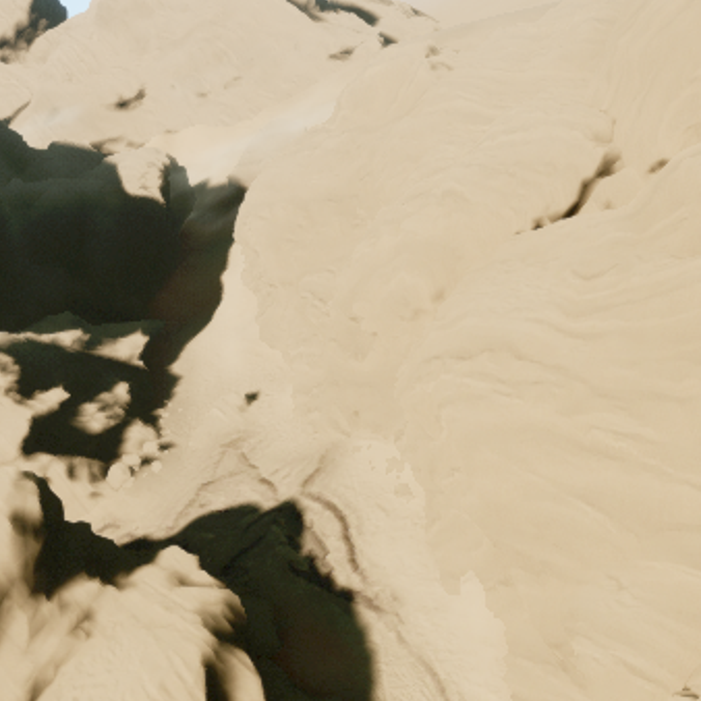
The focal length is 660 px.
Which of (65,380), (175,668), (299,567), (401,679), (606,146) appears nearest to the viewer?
(175,668)

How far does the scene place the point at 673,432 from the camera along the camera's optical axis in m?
20.0

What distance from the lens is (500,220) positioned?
28417 mm

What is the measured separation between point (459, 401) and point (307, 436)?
54.3 ft

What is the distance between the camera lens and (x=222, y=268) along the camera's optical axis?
204 feet

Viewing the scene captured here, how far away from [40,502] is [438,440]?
16038 millimetres

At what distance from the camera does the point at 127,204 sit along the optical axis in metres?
60.4

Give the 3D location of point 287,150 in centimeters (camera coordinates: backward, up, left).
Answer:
(-4916, 1505, 497)

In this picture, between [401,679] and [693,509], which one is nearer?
[693,509]

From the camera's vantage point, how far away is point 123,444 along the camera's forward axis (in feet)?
136

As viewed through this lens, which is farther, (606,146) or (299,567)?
(299,567)

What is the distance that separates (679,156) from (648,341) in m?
6.23

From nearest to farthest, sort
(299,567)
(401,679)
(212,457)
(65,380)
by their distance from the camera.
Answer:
(401,679) < (299,567) < (212,457) < (65,380)

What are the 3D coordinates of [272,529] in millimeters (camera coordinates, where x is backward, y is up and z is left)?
(-33719, -9076, 4135)

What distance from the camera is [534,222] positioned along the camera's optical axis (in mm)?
28496

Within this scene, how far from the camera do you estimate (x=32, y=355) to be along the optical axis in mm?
42748

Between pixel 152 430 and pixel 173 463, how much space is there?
3.77 m

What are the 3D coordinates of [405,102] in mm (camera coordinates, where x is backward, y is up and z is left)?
(-39875, 14779, -3021)

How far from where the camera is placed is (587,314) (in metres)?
23.0

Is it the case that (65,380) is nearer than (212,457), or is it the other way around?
(212,457)

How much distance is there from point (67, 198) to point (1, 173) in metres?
11.4

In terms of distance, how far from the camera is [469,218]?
28895 mm

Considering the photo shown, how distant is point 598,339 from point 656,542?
6.19 m
